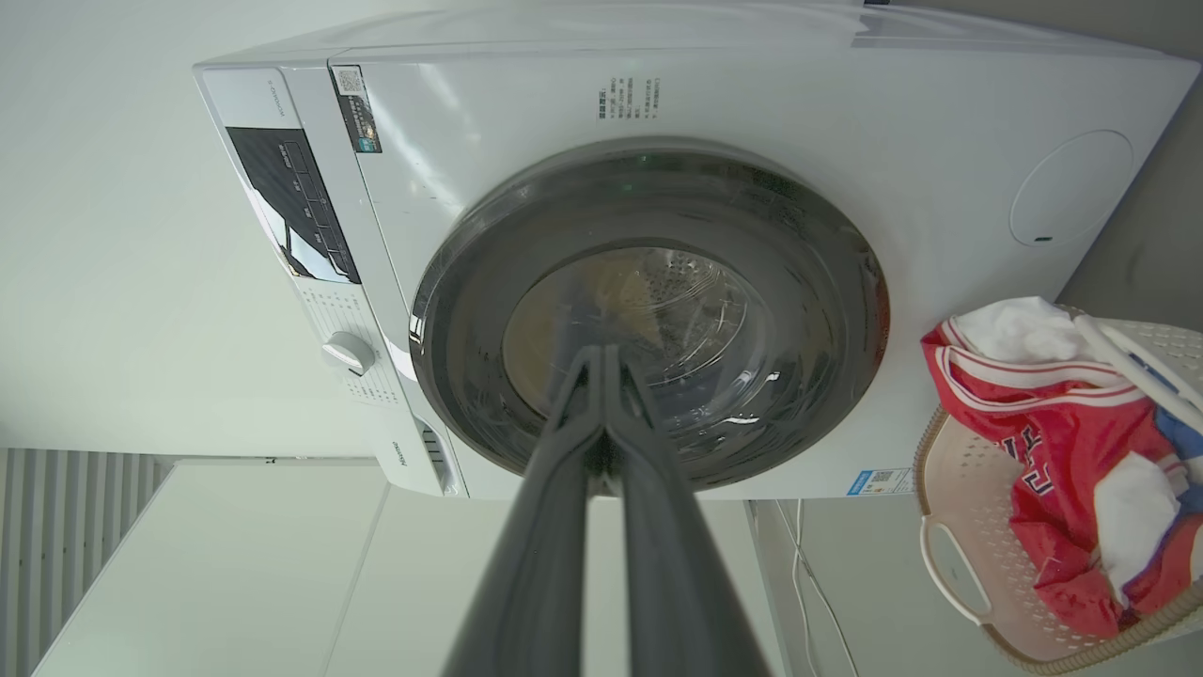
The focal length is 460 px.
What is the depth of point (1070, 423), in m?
0.43
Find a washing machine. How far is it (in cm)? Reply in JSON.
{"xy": [725, 186], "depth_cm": 35.2}
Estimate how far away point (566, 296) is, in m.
0.49
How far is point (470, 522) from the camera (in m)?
1.41
